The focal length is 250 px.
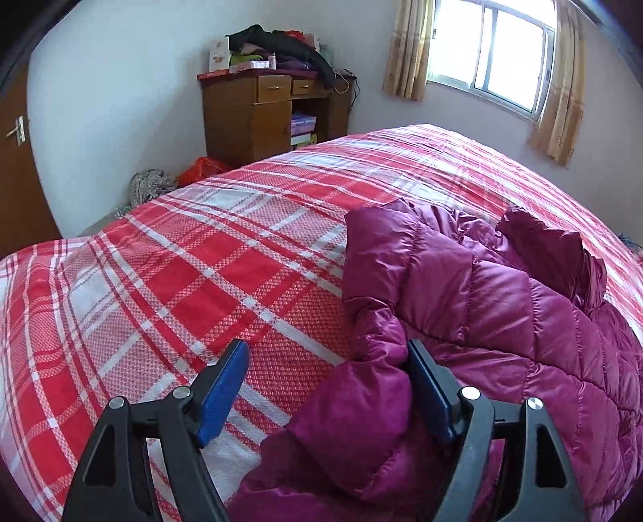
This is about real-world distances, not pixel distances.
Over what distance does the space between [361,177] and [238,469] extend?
304mm

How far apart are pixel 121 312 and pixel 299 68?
1713mm

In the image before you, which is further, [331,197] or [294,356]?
[331,197]

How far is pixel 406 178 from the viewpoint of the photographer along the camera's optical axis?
30.0 cm

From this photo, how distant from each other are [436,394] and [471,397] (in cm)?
1.3

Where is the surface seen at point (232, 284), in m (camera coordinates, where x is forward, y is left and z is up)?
(0.146, 0.057, -0.005)

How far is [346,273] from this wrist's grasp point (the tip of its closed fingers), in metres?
0.038

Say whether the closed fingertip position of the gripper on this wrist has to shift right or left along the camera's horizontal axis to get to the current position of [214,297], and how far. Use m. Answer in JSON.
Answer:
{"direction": "left", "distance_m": 0.066}

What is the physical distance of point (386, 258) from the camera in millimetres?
128

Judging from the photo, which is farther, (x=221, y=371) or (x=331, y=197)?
(x=331, y=197)

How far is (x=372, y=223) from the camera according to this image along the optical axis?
149 mm

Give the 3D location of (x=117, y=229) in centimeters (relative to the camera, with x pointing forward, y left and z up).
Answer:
(18.7, 21.9, 4.9)

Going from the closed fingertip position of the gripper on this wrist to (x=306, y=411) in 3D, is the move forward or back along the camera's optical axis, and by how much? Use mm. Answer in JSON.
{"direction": "back", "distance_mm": 49}

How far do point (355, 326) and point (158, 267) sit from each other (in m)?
0.143

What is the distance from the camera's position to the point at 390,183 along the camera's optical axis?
0.279 metres

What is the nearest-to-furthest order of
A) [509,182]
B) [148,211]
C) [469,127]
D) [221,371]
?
[221,371] → [148,211] → [509,182] → [469,127]

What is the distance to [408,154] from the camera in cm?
39.8

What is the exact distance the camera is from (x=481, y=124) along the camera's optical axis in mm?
1332

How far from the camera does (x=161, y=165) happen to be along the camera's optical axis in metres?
1.267

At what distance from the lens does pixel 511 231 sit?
7.81 inches

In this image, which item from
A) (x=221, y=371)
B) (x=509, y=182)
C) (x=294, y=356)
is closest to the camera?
(x=221, y=371)

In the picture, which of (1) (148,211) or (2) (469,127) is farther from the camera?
(2) (469,127)

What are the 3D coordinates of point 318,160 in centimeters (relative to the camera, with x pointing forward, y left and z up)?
(32.5, 0.9, 16.4)

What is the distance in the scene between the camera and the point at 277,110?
48.35 inches

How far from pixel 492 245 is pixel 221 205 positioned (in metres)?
0.254

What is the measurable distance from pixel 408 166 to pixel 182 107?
164.8 cm

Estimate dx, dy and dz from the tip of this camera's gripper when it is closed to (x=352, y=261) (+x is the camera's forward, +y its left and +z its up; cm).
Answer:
(0.6, -1.6, 4.2)
